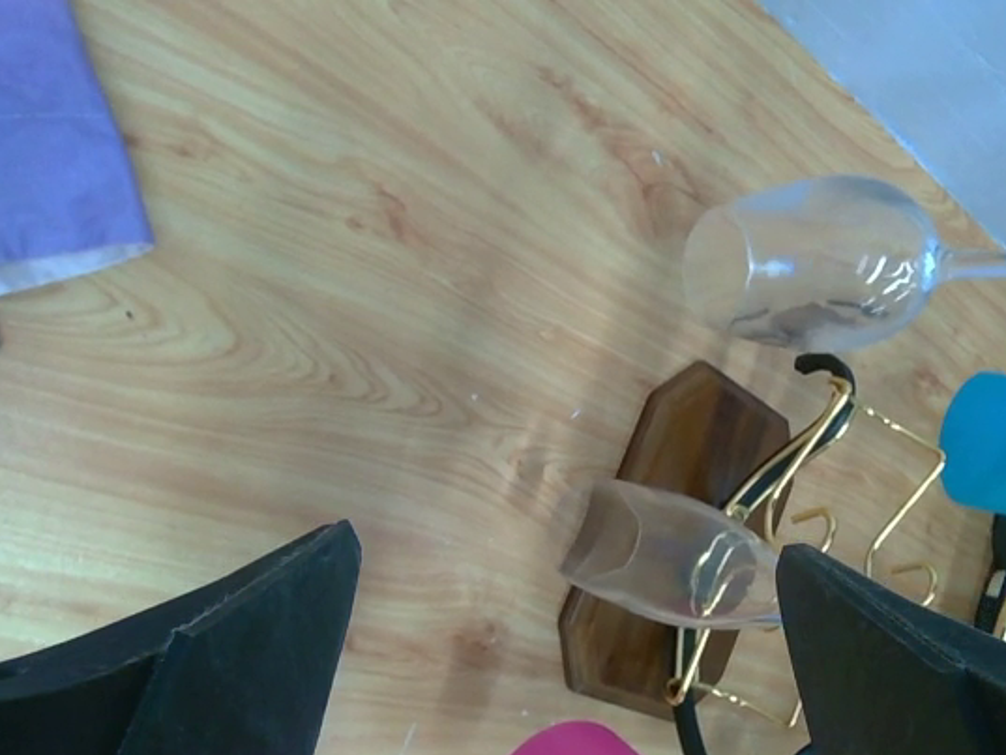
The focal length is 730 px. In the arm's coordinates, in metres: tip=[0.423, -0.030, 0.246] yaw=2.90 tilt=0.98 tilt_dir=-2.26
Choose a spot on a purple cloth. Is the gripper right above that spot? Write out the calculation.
Purple cloth: pixel (49, 205)
Where the gripper would land: (303, 479)
Offset right in the picture ≈ -0.097 m
Offset up in the picture ≈ 0.103 m
Picture right, in the arm's axes = (cos(yaw), sin(yaw)) = (cos(2.90), sin(2.90)) = (-0.971, 0.239)
Picture up, in the arm's axes = (-sin(yaw), cos(yaw)) = (-0.239, -0.971)
Move = offset right · picture right + offset up · picture up = -0.097 · (-0.971, 0.239) + 0.103 · (-0.239, -0.971) = (0.070, -0.123) m
New position = tip + move = (0.423, -0.030) + (0.070, -0.123) = (0.493, -0.153) m
Length of the move = √(0.070² + (-0.123)²) = 0.142 m
Lined up (within 0.02 m)? 0.142 ≥ 0.02, so no
